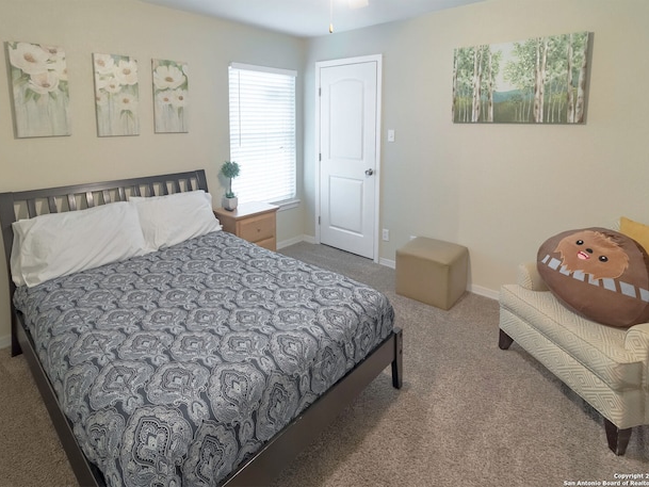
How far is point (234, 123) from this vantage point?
4211 mm

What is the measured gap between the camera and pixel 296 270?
2663 mm

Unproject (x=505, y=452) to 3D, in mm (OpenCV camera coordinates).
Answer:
(850, 980, 2021)

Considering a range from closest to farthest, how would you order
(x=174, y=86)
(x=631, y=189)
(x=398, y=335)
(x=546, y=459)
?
1. (x=546, y=459)
2. (x=398, y=335)
3. (x=631, y=189)
4. (x=174, y=86)

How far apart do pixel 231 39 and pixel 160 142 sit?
4.04 ft

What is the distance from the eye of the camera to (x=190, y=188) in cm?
375

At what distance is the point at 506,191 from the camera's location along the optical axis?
11.4ft

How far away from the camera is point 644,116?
9.12ft

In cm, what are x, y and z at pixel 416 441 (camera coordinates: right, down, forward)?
(45, 97, 210)

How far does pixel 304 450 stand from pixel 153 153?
2673mm

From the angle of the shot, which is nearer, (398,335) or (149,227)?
(398,335)

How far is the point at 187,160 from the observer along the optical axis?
3.82 metres

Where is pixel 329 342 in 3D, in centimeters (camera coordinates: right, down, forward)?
(2, 45, 195)

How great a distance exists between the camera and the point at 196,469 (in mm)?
1391

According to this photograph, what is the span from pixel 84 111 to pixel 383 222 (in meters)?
2.78

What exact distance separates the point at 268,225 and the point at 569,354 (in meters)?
2.70

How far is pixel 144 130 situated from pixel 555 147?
316 centimetres

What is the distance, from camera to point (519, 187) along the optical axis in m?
3.40

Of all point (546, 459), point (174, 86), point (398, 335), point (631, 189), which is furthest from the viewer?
point (174, 86)

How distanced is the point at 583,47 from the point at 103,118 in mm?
3401

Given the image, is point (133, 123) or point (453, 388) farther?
point (133, 123)

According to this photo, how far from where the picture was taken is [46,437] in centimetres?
210

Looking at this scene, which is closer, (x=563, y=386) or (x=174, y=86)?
(x=563, y=386)
